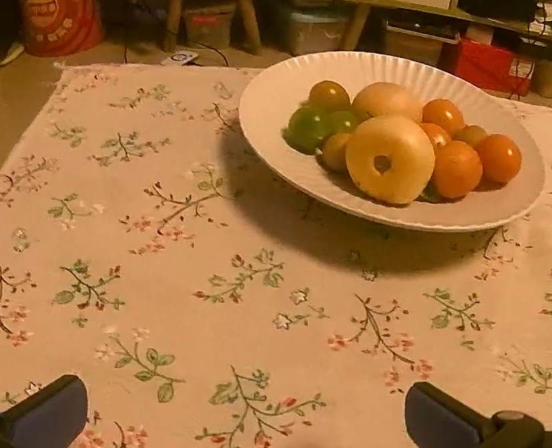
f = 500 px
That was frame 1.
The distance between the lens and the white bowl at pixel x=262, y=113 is 328 mm.
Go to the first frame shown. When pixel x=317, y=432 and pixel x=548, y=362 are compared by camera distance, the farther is pixel x=548, y=362.
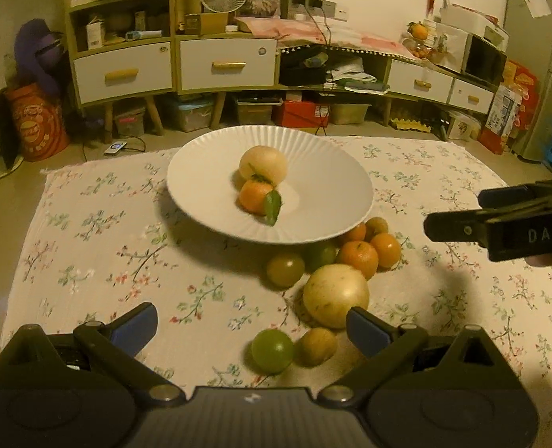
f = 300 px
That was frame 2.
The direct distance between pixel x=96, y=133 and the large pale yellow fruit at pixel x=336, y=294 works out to 1223 mm.
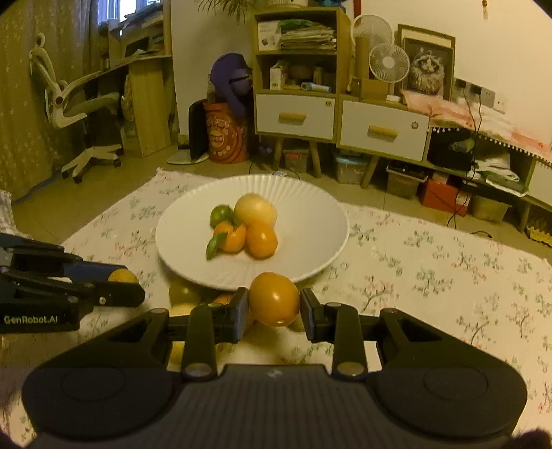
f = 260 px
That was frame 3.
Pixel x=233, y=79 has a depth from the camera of 1116 mm.
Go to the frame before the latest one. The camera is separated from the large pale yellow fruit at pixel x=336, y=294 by 202 mm.
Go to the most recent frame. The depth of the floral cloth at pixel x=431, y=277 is 251 mm.
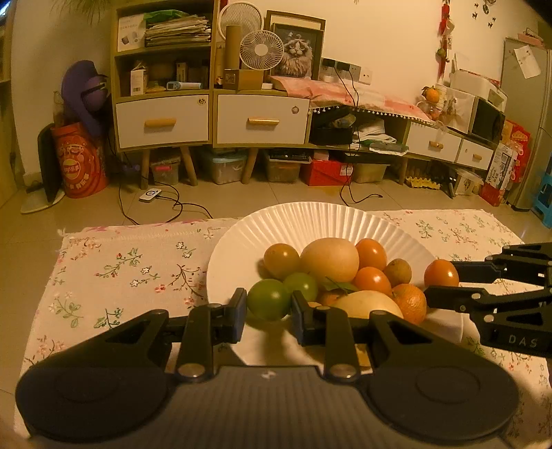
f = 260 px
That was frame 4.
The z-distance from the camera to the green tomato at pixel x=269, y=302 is 145 mm.
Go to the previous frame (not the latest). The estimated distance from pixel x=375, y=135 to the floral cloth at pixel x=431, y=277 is 869 mm.
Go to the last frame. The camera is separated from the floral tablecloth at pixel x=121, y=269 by 221 mm.
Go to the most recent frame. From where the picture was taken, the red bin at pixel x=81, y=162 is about 866 mm away.
